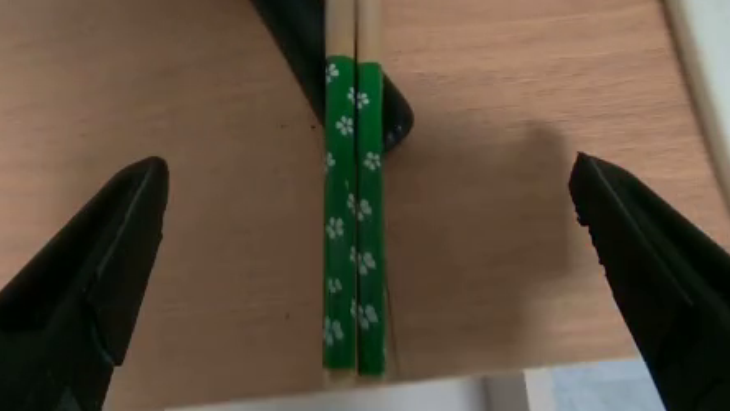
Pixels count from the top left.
**Question:** Along the viewing direction, how far away is the black spoon located at <278, 10>? A rough figure will do.
**Answer:** 5 inches.

**Question:** i need the depth for the spot at pixel <193, 46>
A rough figure will do.
**Answer:** 6 inches.

**Question:** How far away does the spot at pixel <480, 230> sit from the point where this was shot? A rough figure will do.
**Answer:** 6 inches.

